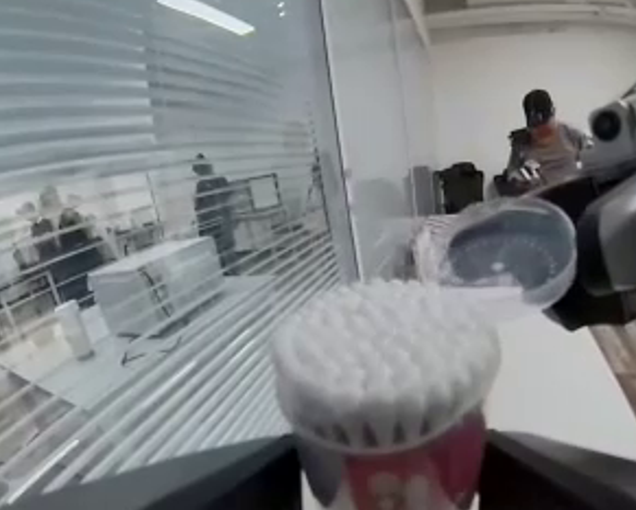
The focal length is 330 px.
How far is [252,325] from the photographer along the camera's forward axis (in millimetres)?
552

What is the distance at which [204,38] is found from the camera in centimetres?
45.4

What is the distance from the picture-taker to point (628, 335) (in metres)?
1.47

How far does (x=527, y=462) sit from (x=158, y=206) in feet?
1.43

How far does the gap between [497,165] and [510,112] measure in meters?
0.65

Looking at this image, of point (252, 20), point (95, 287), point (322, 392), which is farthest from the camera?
point (252, 20)

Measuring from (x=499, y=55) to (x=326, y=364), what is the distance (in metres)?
4.44

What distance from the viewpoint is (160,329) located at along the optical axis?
39.1 cm

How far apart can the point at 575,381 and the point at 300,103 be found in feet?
2.70

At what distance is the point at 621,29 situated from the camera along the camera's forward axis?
2.46 meters

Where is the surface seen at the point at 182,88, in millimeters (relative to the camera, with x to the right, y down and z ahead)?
(-192, -228, 428)

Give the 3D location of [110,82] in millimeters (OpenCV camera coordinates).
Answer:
(-236, -191, 328)

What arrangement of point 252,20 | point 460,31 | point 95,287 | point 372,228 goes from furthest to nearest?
point 460,31, point 372,228, point 252,20, point 95,287

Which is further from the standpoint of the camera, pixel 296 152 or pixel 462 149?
pixel 462 149

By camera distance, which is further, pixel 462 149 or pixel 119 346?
pixel 462 149

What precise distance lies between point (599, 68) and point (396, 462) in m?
4.74

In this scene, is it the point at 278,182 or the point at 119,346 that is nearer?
the point at 119,346

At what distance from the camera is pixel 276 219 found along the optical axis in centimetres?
63.4

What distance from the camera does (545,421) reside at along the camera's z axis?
1.385ft

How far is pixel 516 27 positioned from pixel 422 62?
1.67m

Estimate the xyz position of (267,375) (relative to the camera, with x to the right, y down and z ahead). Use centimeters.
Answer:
(-9.4, 21.4, 57.2)

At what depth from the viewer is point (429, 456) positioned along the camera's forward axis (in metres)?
0.06

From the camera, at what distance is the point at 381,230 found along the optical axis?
3.957 feet
